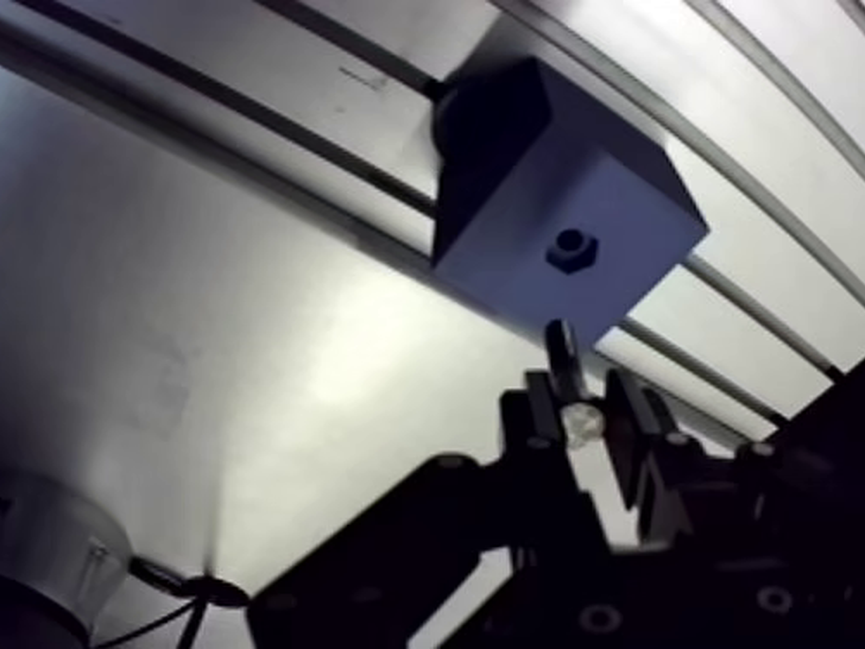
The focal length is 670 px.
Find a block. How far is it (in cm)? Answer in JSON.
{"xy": [612, 180], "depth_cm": 21.6}
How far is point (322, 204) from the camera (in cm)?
30.4
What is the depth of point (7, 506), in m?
0.41
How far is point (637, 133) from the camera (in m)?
0.27
